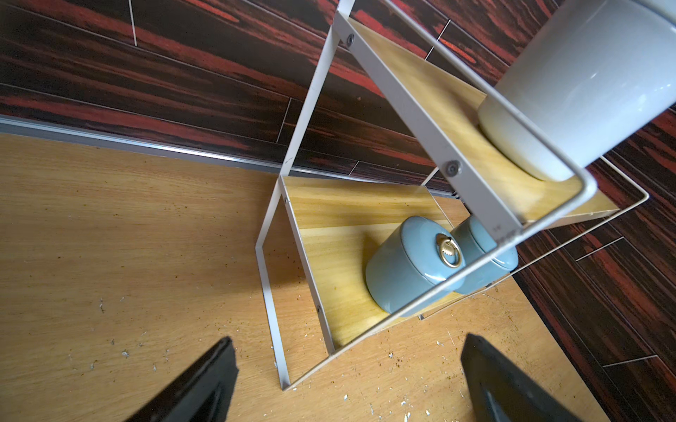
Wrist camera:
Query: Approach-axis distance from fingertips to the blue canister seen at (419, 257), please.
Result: Roughly 0.104 meters ahead of the tips.
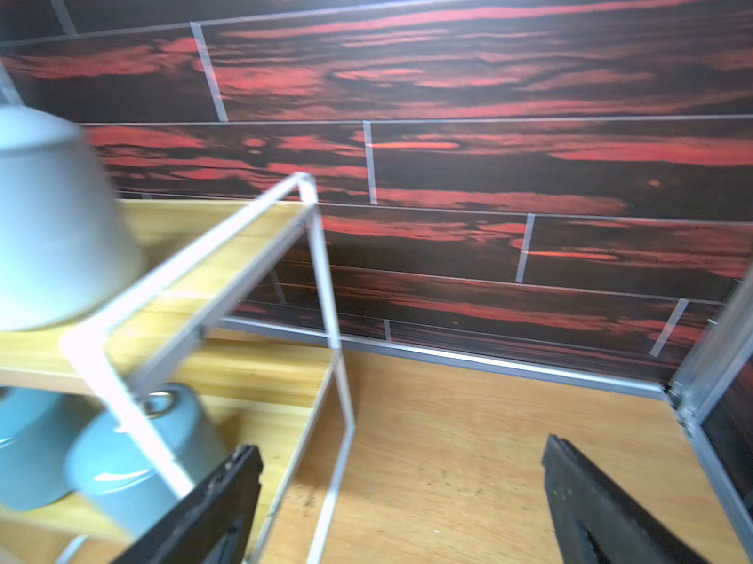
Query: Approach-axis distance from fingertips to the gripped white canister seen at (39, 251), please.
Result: Roughly 0.067 meters ahead of the tips.
